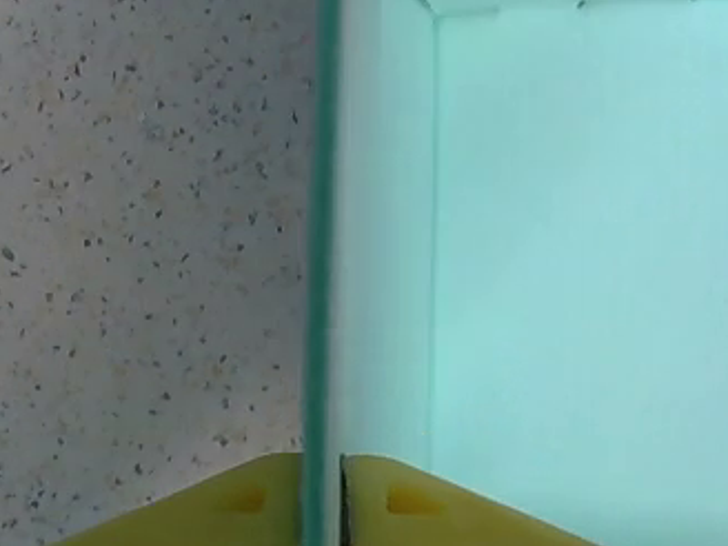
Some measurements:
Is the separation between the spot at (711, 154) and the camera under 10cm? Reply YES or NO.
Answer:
NO
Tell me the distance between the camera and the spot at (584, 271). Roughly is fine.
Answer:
21cm
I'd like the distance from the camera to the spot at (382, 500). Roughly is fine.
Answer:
8cm
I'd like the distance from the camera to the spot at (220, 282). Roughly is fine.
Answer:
24cm
